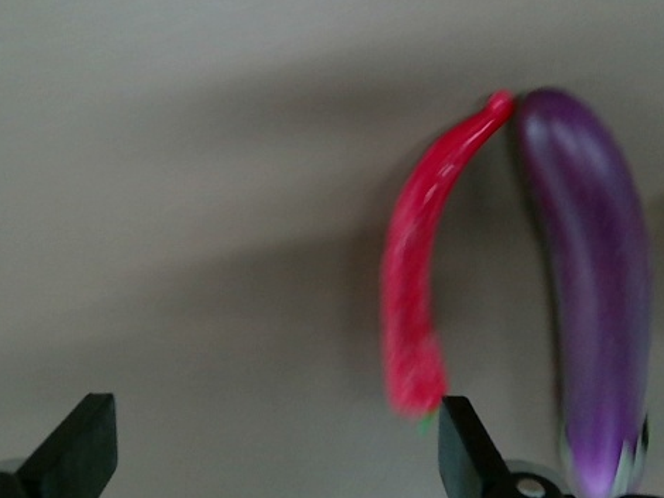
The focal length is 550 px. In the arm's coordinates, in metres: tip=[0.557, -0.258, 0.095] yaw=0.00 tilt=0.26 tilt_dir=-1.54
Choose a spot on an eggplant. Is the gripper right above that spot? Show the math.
Eggplant: at (578, 177)
Where the gripper would land: (289, 255)
Gap right in the picture ~ 0.118 m
Gap up in the picture ~ 0.048 m
Picture right, in the arm's axes = (cos(yaw), sin(yaw)) = (cos(0.00), sin(0.00)) = (1.000, 0.000)
Picture up, in the arm's axes = (-sin(yaw), cos(yaw)) = (0.000, 1.000)
Move = gap right * picture right + gap up * picture up = 0.118 * (1.000, 0.000) + 0.048 * (0.000, 1.000) = (0.118, 0.048) m
Goal = tip + move = (0.557, -0.258) + (0.118, 0.048) = (0.675, -0.210) m
Distance to move = sqrt(0.118**2 + 0.048**2) = 0.127 m
Lined up (within 0.02 m)? 0.127 >= 0.02, so no
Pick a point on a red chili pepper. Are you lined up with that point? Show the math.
Red chili pepper: at (414, 364)
Where the gripper would land: (289, 255)
Gap right in the picture ~ 0.059 m
Gap up in the picture ~ -0.050 m
Picture right, in the arm's axes = (cos(yaw), sin(yaw)) = (cos(0.00), sin(0.00)) = (1.000, 0.000)
Picture up, in the arm's axes = (-sin(yaw), cos(yaw)) = (0.000, 1.000)
Move = gap right * picture right + gap up * picture up = 0.059 * (1.000, 0.000) + (-0.050) * (0.000, 1.000) = (0.059, -0.050) m
Goal = tip + move = (0.557, -0.258) + (0.059, -0.050) = (0.616, -0.308) m
Distance to move = sqrt(0.059**2 + (-0.050)**2) = 0.077 m
Lined up (within 0.02 m)? 0.077 >= 0.02, so no
